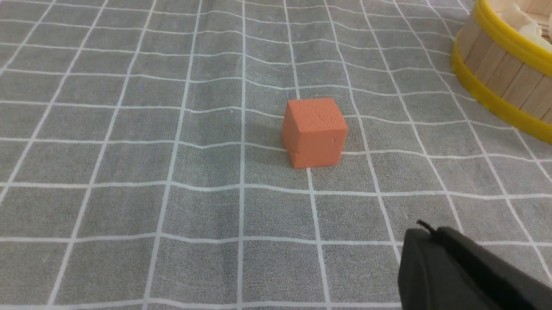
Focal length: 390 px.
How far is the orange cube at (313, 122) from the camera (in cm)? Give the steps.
Physical size ~ 4.9 cm
Edge pixels: (312, 98), (317, 166)
Size in pixels = sqrt((317 - 312)**2 + (166 - 98)**2) = 68 px
Distance from the camera = focal length * physical size / size in pixels = 390 * 4.9 / 68 = 28.1 cm
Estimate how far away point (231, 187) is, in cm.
26.1
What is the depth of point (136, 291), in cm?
20.7
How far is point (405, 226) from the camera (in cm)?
25.9
